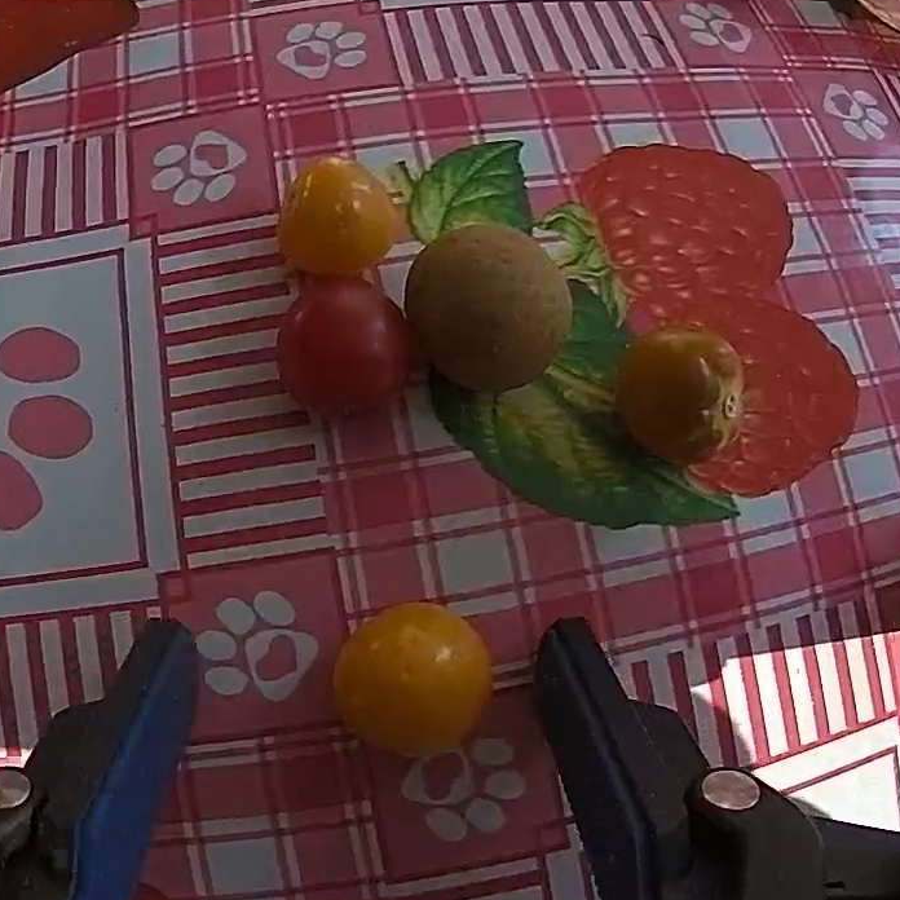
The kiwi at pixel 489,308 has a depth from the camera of 12.2 centimetres.
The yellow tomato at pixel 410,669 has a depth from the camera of 10.7 centimetres.
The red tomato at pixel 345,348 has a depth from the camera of 12.4 centimetres.
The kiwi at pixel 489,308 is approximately 2.5 centimetres in width.
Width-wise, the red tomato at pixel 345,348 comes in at 2.2 centimetres.
